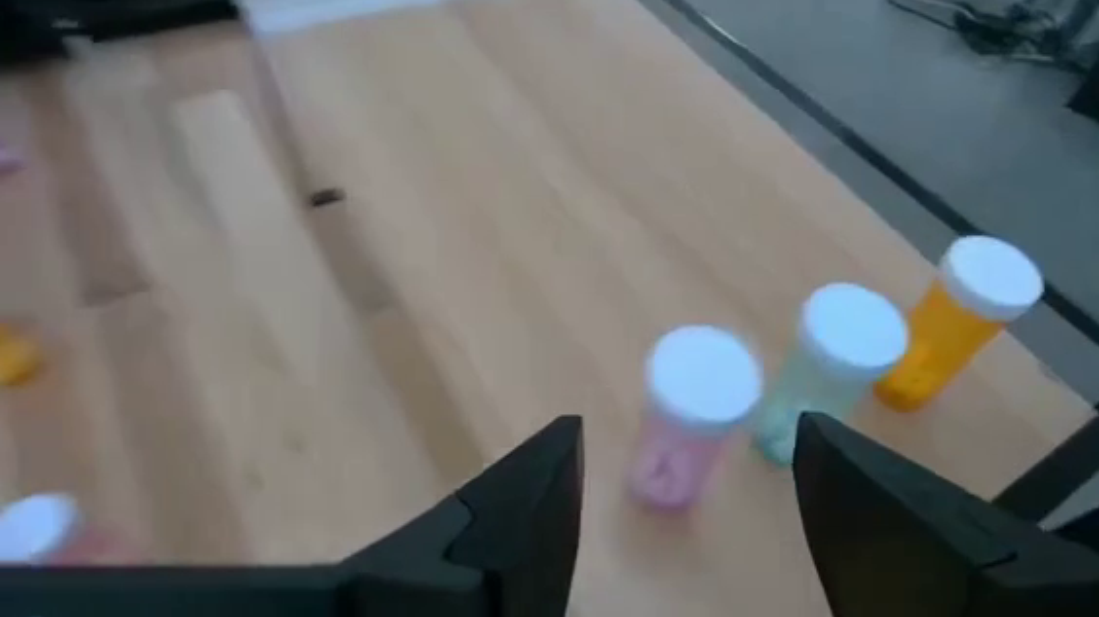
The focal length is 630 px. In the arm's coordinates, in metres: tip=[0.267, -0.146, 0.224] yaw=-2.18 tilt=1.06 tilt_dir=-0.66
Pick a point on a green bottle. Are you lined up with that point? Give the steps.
Green bottle: pixel (829, 370)
Spot straight below the gripper: (642, 597)
Gap right in the image ≈ 0.041 m
Gap up in the image ≈ 0.039 m
Image right, in the arm's axes = (cos(yaw), sin(yaw)) = (cos(-2.18), sin(-2.18)) = (-0.572, -0.820)
Image up, in the arm's axes = (-sin(yaw), cos(yaw)) = (0.820, -0.572)
Move = gap right × image right + gap up × image up = 0.041 × (-0.572, -0.820) + 0.039 × (0.820, -0.572) = (0.009, -0.056) m
New position = tip + move = (0.267, -0.146) + (0.009, -0.056) = (0.276, -0.202) m
Distance to move = √(0.009² + (-0.056)²) = 0.057 m
Lined up (within 0.02 m)? 0.057 ≥ 0.02, so no
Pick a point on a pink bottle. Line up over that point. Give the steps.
Pink bottle: pixel (681, 419)
Spot straight below the gripper: (642, 597)
Gap right in the image ≈ 0.003 m
Gap up in the image ≈ 0.022 m
Image right, in the arm's axes = (cos(yaw), sin(yaw)) = (cos(-2.18), sin(-2.18)) = (-0.572, -0.820)
Image up, in the arm's axes = (-sin(yaw), cos(yaw)) = (0.820, -0.572)
Move = gap right × image right + gap up × image up = 0.003 × (-0.572, -0.820) + 0.022 × (0.820, -0.572) = (0.016, -0.015) m
New position = tip + move = (0.267, -0.146) + (0.016, -0.015) = (0.283, -0.161) m
Distance to move = √(0.016² + (-0.015)²) = 0.022 m
Lined up before moving (within 0.02 m)? 0.022 ≥ 0.02, so no
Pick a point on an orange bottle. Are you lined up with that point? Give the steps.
Orange bottle: pixel (957, 322)
Spot straight below the gripper: (642, 597)
Gap right in the image ≈ 0.088 m
Gap up in the image ≈ 0.065 m
Image right, in the arm's axes = (cos(yaw), sin(yaw)) = (cos(-2.18), sin(-2.18)) = (-0.572, -0.820)
Image up, in the arm's axes = (-sin(yaw), cos(yaw)) = (0.820, -0.572)
Move = gap right × image right + gap up × image up = 0.088 × (-0.572, -0.820) + 0.065 × (0.820, -0.572) = (0.003, -0.109) m
New position = tip + move = (0.267, -0.146) + (0.003, -0.109) = (0.270, -0.255) m
Distance to move = √(0.003² + (-0.109)²) = 0.109 m
Lined up (within 0.02 m)? 0.109 ≥ 0.02, so no
